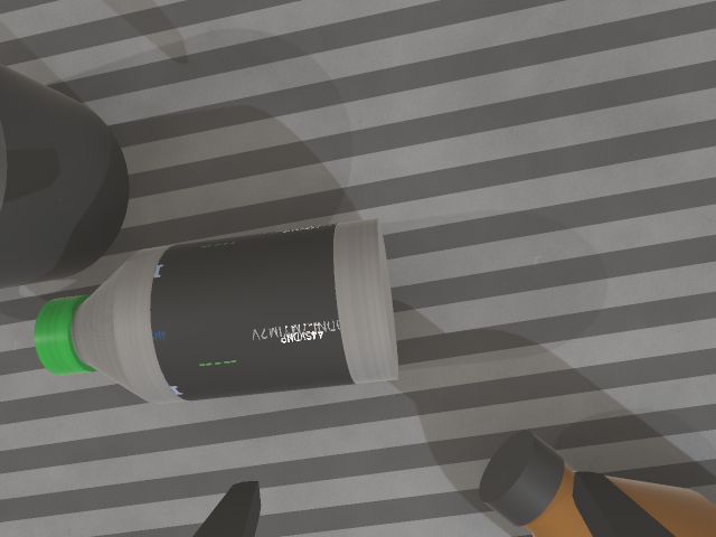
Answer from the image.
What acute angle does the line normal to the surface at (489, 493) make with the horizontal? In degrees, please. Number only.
0
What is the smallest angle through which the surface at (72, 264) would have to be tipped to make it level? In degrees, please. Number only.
88
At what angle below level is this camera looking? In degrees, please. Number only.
84
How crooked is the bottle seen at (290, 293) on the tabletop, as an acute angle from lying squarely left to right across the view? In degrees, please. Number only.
7
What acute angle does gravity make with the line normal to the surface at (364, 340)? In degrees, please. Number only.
19
